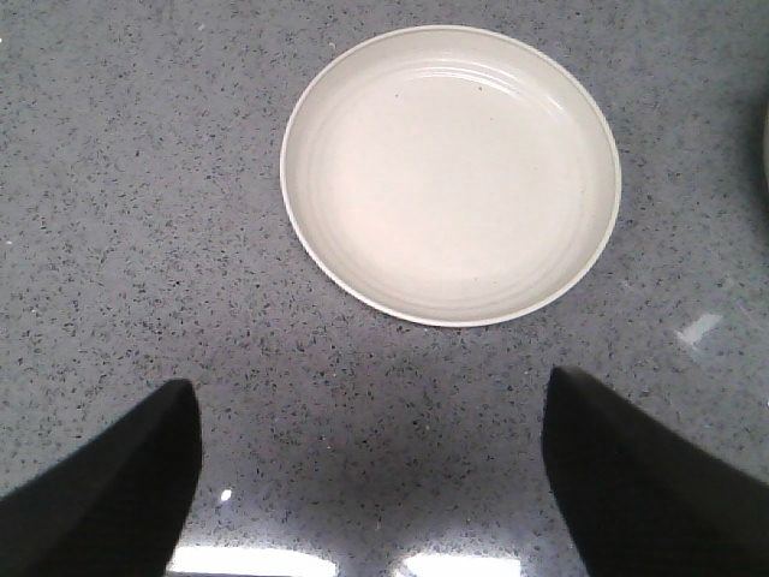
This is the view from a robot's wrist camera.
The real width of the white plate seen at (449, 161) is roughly 19.3 centimetres.
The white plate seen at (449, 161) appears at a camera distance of 36.8 centimetres.
